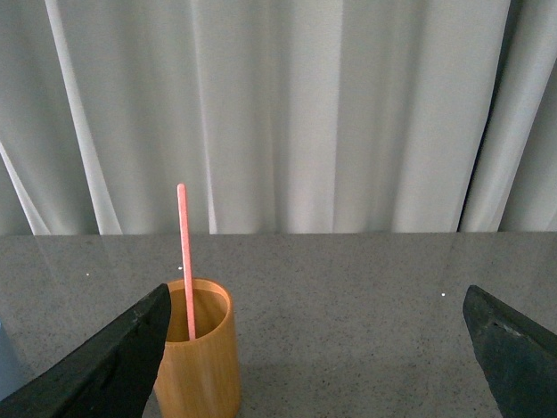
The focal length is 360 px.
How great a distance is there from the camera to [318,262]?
56.6 cm

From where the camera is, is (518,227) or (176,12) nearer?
(176,12)

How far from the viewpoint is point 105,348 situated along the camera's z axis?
7.2 cm

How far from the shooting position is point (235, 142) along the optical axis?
0.56 meters

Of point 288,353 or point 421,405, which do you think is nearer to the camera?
point 421,405

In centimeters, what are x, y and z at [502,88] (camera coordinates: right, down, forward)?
(34.1, -18.4, 53.7)

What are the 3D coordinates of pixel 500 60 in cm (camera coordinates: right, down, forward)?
(33.6, -22.6, 53.3)

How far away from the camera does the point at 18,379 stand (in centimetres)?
35.2

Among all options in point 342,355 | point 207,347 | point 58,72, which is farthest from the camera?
point 58,72

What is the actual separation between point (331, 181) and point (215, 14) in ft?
0.97

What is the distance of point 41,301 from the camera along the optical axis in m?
0.50

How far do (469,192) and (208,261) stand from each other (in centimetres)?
47.0

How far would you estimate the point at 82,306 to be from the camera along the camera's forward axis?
1.602ft

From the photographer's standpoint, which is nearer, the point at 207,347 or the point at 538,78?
the point at 207,347

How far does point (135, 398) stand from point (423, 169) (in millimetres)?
584

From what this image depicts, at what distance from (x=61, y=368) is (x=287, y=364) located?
37.0 cm

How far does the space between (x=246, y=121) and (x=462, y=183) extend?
0.38m

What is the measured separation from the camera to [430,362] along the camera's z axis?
40.1 cm

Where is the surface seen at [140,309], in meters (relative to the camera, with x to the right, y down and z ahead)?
(-0.033, 0.024, 0.085)

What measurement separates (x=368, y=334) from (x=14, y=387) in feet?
1.26

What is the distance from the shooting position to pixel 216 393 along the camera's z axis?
0.30 metres

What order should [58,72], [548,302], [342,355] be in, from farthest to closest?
[58,72], [548,302], [342,355]

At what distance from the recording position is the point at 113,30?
48.3cm
